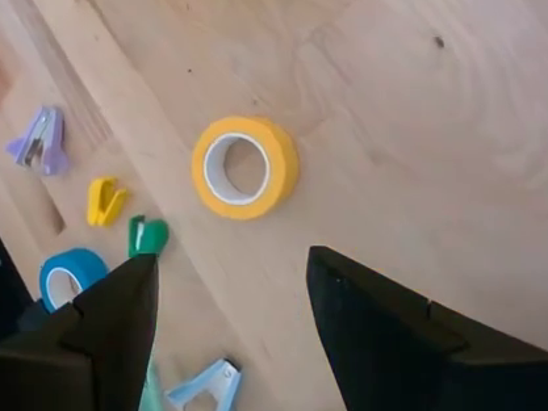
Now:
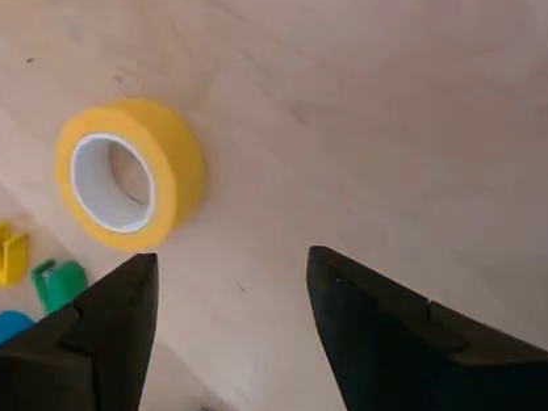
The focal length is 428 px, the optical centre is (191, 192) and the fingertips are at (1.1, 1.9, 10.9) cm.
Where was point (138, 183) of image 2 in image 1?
[242, 175]
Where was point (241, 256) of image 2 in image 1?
[302, 243]
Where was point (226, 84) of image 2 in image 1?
[332, 127]
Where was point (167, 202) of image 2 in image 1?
[275, 190]
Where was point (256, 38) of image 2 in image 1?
[362, 104]
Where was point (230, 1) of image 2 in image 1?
[353, 79]
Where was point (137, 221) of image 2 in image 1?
[244, 198]
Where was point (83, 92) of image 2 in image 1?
[223, 103]
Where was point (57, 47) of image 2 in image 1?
[216, 69]
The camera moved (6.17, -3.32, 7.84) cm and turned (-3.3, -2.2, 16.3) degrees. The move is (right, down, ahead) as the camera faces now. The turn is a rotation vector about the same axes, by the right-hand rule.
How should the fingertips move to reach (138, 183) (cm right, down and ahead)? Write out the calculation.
In image 1: (242, 175)
Lens distortion: small
With the camera's turn undone = (242, 175) rotated by (3.3, 2.2, -16.3) degrees = (248, 134)
Disparity in x = 248 − 138 = 110 px
Pixels from centre = 248 − 191 = 57 px
Depth = (focal length × move right − pixels from centre × move ahead) / disparity = (428 × 6.17 − 57 × 7.84) / 110 = (2640.76 − 446.88) / 110 = 2193.88 / 110 = 19.9 cm
Right of the camera = (x − centre x) × depth / focal length = (138 − 191) × 19.9 / 428 = -2.5 cm
Down from the camera = (y − centre y) × depth / focal length = (183 − 192) × 19.9 / 428 = -0.4 cm
From the fingertips = (right, down, depth) − fingertips = (-2.5, -0.4, 19.9) − (1.1, 1.9, 10.9) = (-3.6, -2.3, 9.0) cm
Between the fingers? no
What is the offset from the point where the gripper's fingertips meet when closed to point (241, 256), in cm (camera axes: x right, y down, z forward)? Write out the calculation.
In image 1: (302, 243)
Lens distortion: small
With the camera's turn undone = (302, 243) rotated by (3.3, 2.2, -16.3) degrees = (326, 183)
Disparity in x = 326 − 241 = 85 px
Pixels from centre = 326 − 191 = 135 px
Depth = (focal length × move right − pixels from centre × move ahead) / disparity = (428 × 6.17 − 135 × 7.84) / 85 = (2640.76 − 1058.4) / 85 = 1582.36 / 85 = 18.6 cm
Right of the camera = (x − centre x) × depth / focal length = (241 − 191) × 18.6 / 428 = 2.2 cm
Down from the camera = (y − centre y) × depth / focal length = (256 − 192) × 18.6 / 428 = 2.8 cm
From the fingertips = (right, down, depth) − fingertips = (2.2, 2.8, 18.6) − (1.1, 1.9, 10.9) = (1.1, 0.9, 7.7) cm
Between the fingers? no
